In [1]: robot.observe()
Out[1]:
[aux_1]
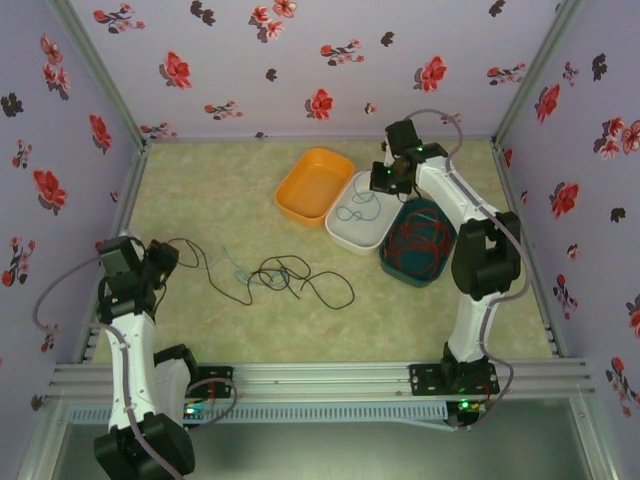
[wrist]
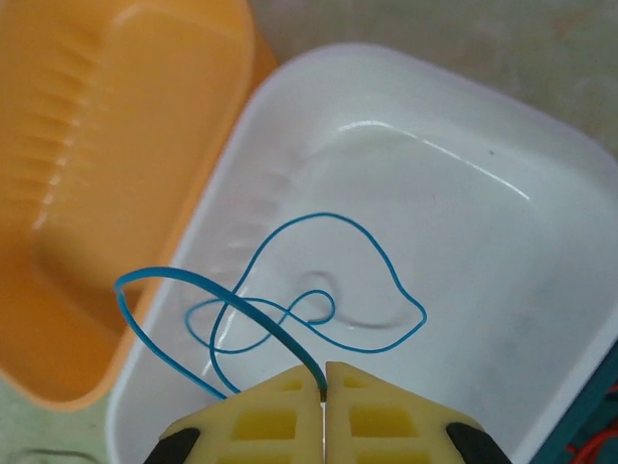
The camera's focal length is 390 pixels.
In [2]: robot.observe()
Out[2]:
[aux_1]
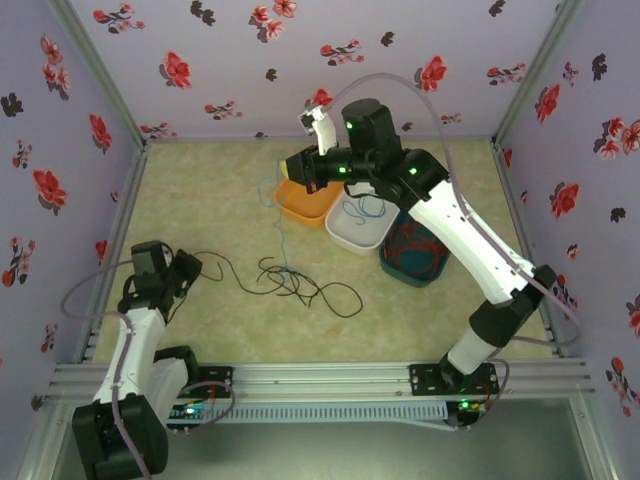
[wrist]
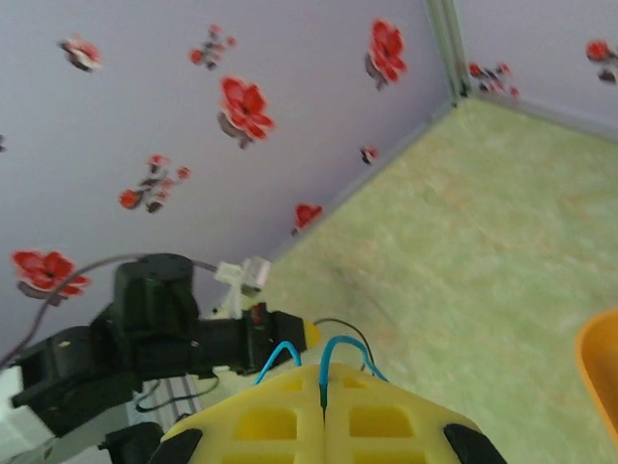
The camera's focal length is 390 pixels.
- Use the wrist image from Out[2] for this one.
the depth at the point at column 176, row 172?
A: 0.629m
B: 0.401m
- A
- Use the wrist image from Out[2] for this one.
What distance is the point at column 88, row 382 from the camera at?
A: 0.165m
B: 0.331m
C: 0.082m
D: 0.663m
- B
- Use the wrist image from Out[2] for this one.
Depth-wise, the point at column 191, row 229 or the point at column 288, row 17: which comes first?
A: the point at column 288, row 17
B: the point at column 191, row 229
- A
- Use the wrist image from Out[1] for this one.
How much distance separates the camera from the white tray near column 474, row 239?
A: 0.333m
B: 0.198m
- B
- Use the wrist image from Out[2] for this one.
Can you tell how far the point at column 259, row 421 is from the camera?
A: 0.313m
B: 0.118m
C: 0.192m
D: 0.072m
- D
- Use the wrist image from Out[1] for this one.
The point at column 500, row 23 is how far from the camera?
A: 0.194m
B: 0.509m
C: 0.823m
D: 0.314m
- A
